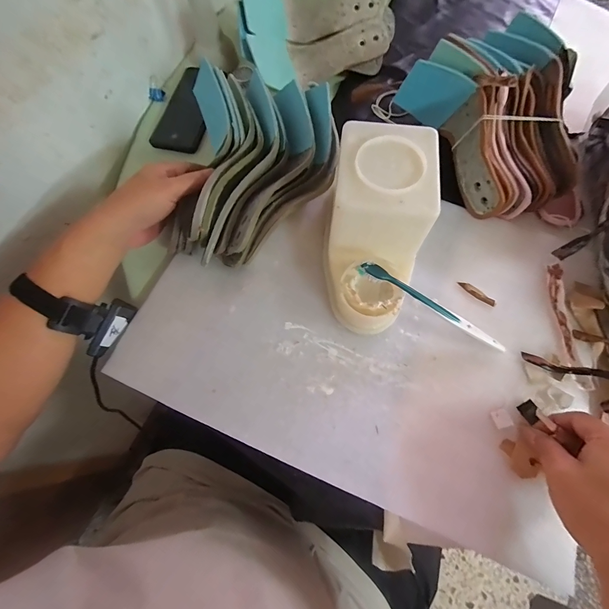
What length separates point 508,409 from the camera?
0.335 m

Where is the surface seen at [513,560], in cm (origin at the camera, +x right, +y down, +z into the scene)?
(19.2, 23.5, 29.0)

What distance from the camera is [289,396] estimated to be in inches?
13.39

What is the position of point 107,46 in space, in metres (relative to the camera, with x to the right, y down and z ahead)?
(-0.271, -0.356, 0.437)

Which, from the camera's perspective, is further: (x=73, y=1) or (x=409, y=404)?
(x=73, y=1)

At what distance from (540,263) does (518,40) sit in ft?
0.971

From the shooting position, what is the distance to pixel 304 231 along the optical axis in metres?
0.405

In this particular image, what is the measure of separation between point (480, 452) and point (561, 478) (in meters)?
0.066

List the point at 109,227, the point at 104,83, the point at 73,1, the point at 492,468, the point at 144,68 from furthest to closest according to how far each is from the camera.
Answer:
1. the point at 144,68
2. the point at 104,83
3. the point at 73,1
4. the point at 109,227
5. the point at 492,468

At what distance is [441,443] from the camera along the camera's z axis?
0.322 m

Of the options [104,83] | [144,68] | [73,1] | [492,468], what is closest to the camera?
[492,468]

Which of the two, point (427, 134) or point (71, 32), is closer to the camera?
point (427, 134)

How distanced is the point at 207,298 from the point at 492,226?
37.6cm

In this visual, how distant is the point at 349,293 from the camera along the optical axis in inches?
13.14

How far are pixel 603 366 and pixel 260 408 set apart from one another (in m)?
0.394

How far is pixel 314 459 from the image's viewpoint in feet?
1.042

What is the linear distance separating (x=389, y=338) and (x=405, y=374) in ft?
0.141

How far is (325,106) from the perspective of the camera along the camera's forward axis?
0.362 metres

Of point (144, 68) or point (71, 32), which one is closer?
point (71, 32)

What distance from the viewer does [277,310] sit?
373 mm

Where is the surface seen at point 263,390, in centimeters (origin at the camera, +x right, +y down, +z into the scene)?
(-4.4, 9.3, 34.2)

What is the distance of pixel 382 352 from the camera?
0.354 meters

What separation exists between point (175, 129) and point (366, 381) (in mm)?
451
